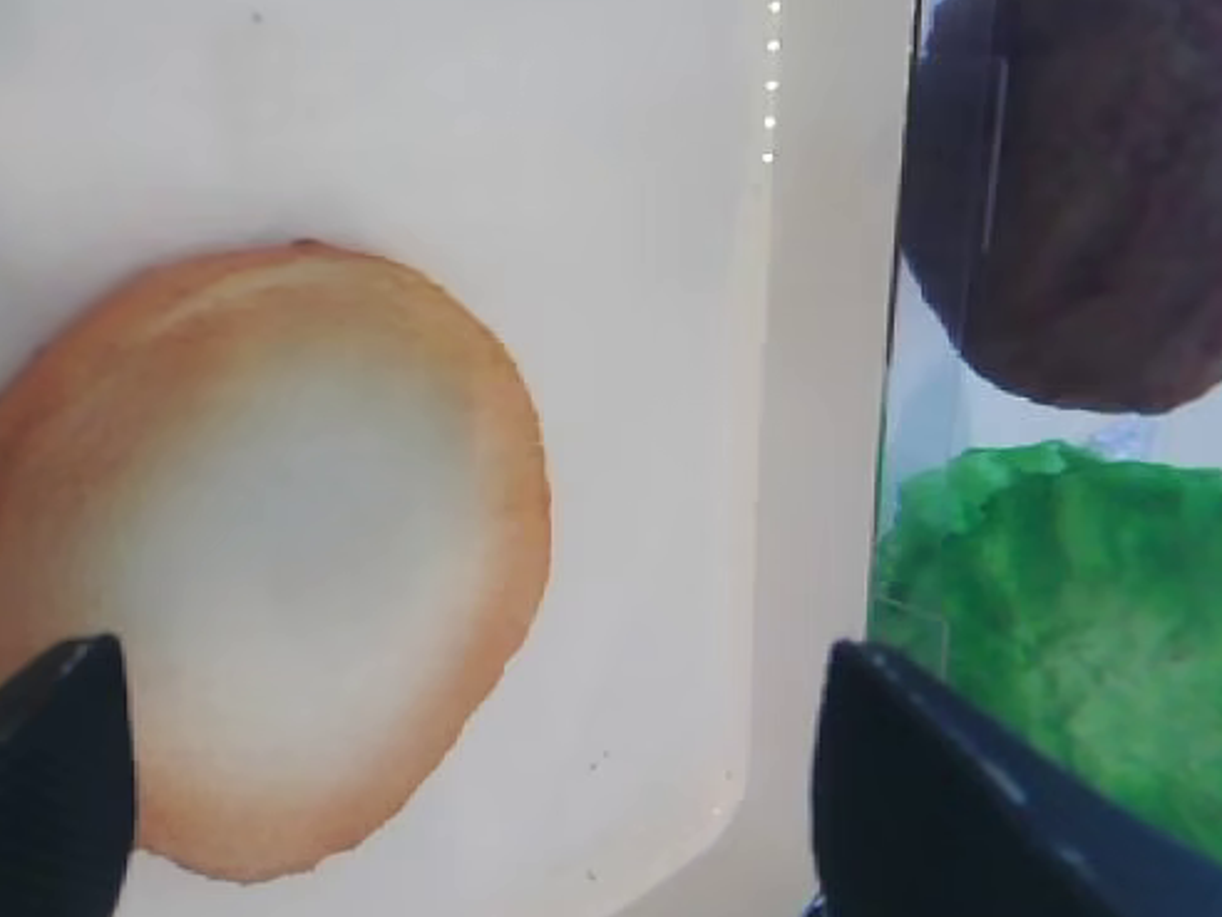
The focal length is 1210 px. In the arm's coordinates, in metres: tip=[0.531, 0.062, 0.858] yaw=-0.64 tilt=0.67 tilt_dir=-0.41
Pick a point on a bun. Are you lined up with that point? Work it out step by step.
Bun: pixel (269, 473)
Where the gripper would land if it went straight down: (202, 532)
Offset right in the picture ≈ 0.010 m
Offset up in the picture ≈ 0.006 m
Picture right, in the arm's axes = (cos(yaw), sin(yaw)) = (cos(-0.64), sin(-0.64)) = (0.802, -0.597)
Picture up, in the arm's axes = (-sin(yaw), cos(yaw)) = (0.597, 0.802)
Move = offset right × picture right + offset up × picture up = 0.010 × (0.802, -0.597) + 0.006 × (0.597, 0.802) = (0.012, -0.001) m
Goal = tip + move = (0.531, 0.062) + (0.012, -0.001) = (0.543, 0.061) m
Distance to move = √(0.012² + (-0.001)²) = 0.012 m
Lined up (within 0.02 m)? 0.012 < 0.02, so yes
